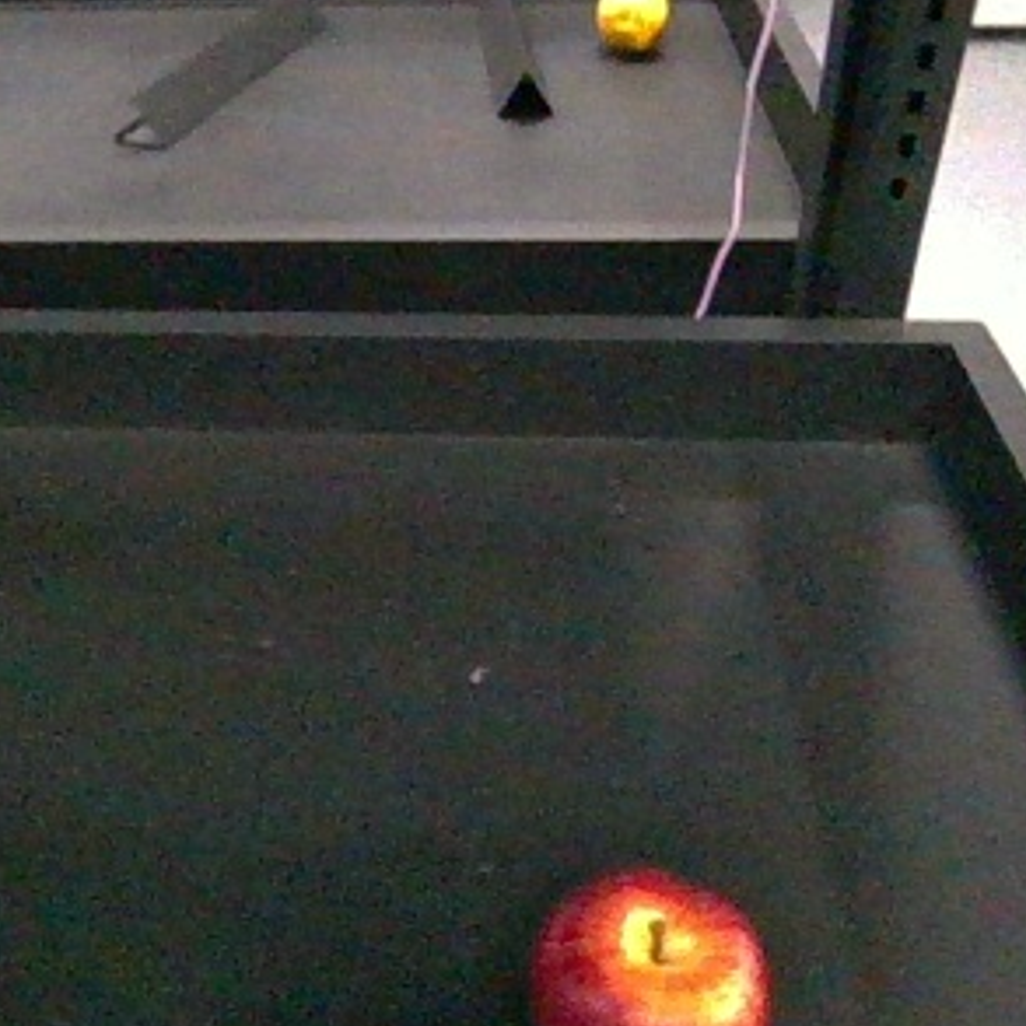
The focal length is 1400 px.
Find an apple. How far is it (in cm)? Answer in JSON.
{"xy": [653, 992], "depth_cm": 46.5}
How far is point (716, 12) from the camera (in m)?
1.478
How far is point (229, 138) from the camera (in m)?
1.224
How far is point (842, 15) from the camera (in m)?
0.752
